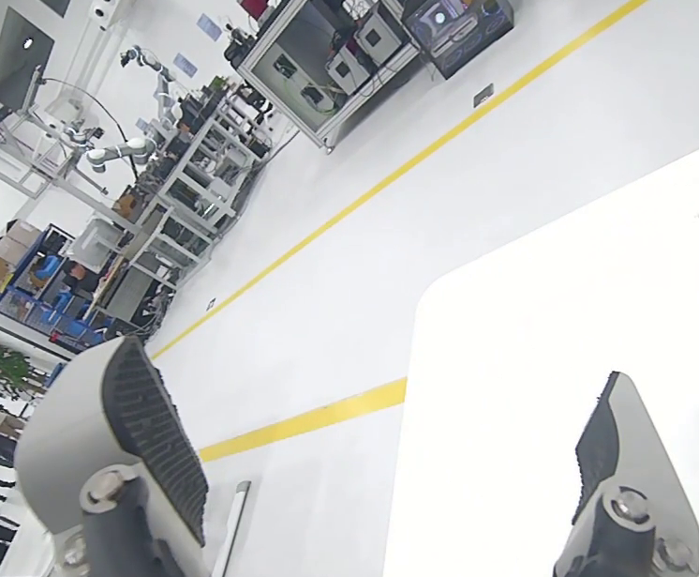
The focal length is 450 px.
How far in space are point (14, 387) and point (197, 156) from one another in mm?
3384

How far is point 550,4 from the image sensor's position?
234.3 centimetres

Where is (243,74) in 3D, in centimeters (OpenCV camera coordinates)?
(-74.9, -150.0, 341.4)

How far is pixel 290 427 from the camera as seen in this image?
1900mm

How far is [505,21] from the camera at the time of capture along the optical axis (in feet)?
8.289

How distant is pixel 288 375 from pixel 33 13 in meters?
6.575

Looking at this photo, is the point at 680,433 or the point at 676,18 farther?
the point at 676,18

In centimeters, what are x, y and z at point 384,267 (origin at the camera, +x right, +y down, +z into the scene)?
(16.3, -9.3, 209.3)

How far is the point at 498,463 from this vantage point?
1.389 ft

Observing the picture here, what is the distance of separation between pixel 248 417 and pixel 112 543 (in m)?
2.290

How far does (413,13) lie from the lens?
264.2 centimetres

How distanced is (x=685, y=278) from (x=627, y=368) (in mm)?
101

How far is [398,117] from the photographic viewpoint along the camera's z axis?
9.892ft

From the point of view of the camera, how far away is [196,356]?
3.385 meters

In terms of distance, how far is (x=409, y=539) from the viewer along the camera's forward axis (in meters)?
0.445

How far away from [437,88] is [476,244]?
153.5 cm

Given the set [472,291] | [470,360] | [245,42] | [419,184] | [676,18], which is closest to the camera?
[470,360]

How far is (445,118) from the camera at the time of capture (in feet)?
8.164

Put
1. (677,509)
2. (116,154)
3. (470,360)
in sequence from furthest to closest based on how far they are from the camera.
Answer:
1. (116,154)
2. (470,360)
3. (677,509)

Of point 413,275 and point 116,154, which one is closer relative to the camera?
point 413,275

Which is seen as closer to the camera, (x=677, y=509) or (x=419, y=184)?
(x=677, y=509)

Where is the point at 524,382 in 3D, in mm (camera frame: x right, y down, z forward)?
(186, 98, 459)

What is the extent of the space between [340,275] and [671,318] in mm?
2026
